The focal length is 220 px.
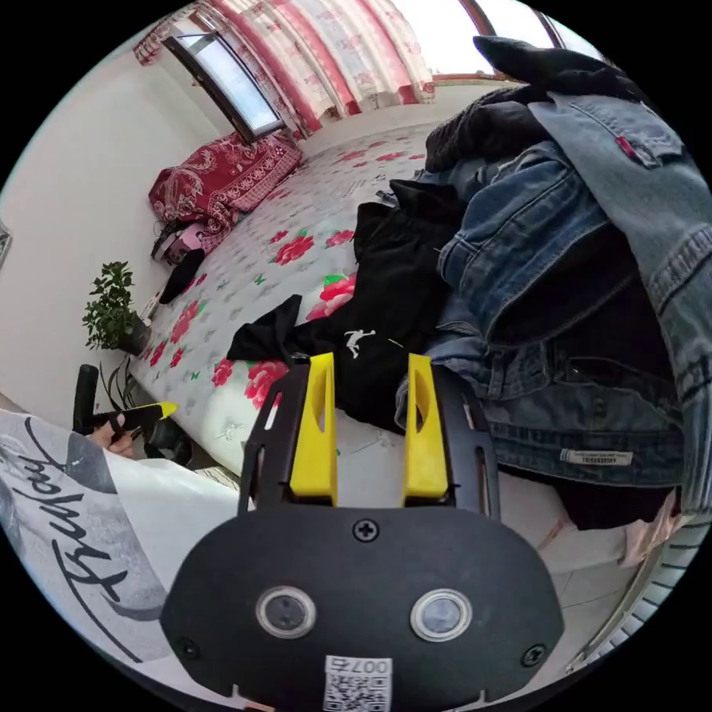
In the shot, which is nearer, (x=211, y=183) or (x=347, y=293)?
(x=347, y=293)

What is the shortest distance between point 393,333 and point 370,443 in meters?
0.160

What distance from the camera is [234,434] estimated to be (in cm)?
37.6

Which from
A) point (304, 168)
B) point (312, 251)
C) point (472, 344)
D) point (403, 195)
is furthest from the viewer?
point (304, 168)

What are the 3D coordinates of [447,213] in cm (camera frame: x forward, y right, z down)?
(35.2, 17.9, -27.8)

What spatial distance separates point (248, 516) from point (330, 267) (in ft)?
1.767

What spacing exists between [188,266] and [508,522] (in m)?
1.603

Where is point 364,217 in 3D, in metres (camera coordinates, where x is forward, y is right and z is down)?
(0.464, 0.022, -0.331)

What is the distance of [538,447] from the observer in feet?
0.524

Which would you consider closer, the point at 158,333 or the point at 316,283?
the point at 316,283

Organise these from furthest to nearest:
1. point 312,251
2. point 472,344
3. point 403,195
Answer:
point 312,251
point 403,195
point 472,344

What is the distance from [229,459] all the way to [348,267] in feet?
1.603

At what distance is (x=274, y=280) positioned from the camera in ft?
1.950

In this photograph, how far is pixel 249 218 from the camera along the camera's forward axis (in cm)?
113.2

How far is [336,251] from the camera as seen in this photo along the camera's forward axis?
542 millimetres

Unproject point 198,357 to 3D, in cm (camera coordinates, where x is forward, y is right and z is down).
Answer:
(57.3, -48.9, 0.2)

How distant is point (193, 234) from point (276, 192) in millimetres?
643

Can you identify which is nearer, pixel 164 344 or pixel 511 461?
pixel 511 461

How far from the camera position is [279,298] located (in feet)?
1.753

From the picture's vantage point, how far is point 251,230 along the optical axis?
972 millimetres

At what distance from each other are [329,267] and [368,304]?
225 mm

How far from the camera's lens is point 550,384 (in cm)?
17.5

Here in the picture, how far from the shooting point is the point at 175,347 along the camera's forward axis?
683mm
